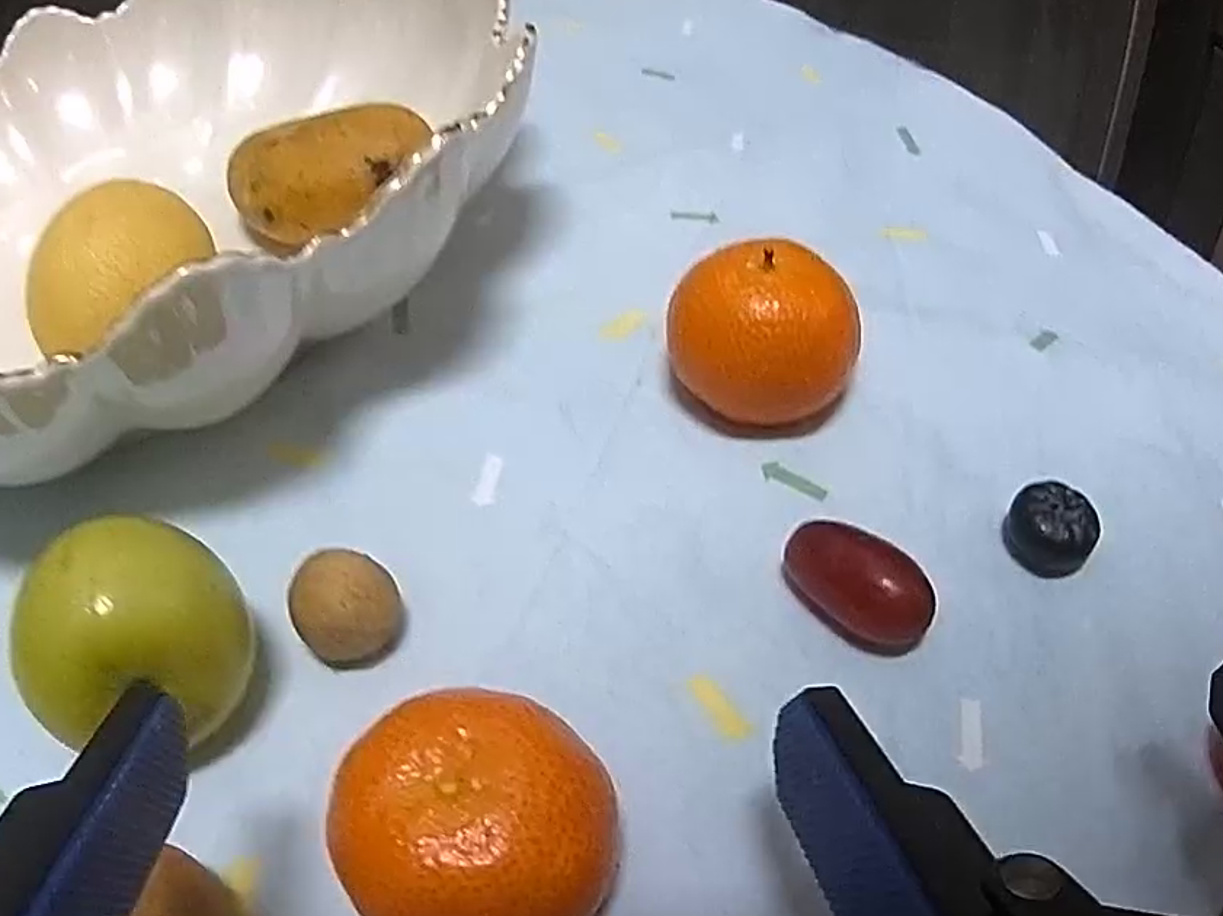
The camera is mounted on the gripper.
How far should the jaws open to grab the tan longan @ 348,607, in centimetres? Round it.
2 centimetres
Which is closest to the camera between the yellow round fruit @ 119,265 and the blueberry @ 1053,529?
the blueberry
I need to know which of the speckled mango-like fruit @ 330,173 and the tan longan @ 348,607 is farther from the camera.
the speckled mango-like fruit
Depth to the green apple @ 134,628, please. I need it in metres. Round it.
0.15 metres
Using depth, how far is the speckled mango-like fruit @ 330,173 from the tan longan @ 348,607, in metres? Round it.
0.13 metres
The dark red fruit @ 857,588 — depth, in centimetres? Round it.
16 centimetres
